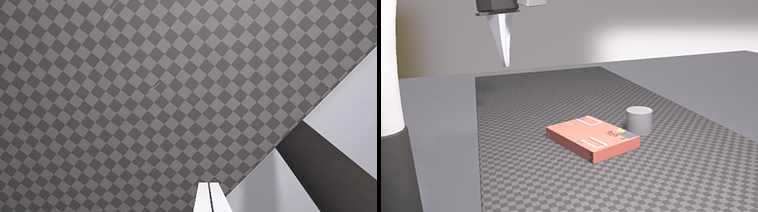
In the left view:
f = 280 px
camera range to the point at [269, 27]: 24.9 centimeters
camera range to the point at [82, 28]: 25.2 centimeters
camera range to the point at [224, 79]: 26.2 centimeters
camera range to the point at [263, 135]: 27.6 centimeters
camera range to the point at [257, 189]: 107.7 centimeters
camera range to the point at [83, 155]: 28.5 centimeters
